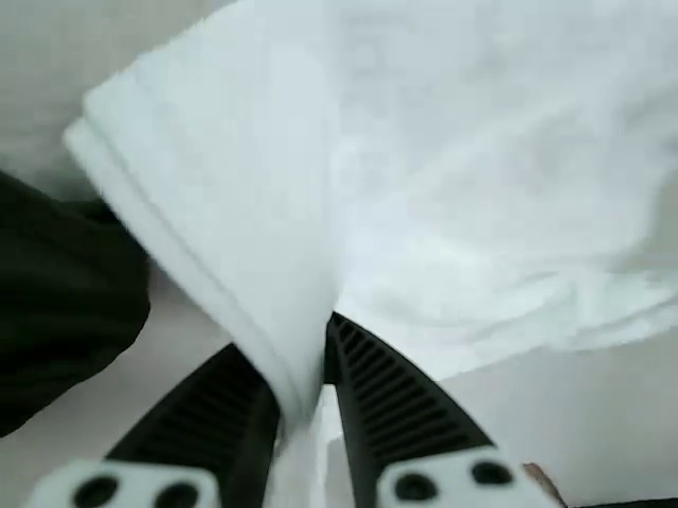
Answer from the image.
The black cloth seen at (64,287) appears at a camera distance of sixteen centimetres.
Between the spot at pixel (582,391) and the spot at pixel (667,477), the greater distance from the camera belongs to the spot at pixel (667,477).
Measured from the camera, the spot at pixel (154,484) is seven centimetres away.
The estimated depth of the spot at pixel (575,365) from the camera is twenty-two centimetres.
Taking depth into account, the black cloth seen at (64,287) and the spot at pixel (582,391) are twenty-three centimetres apart.
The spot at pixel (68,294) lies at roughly sixteen centimetres from the camera.
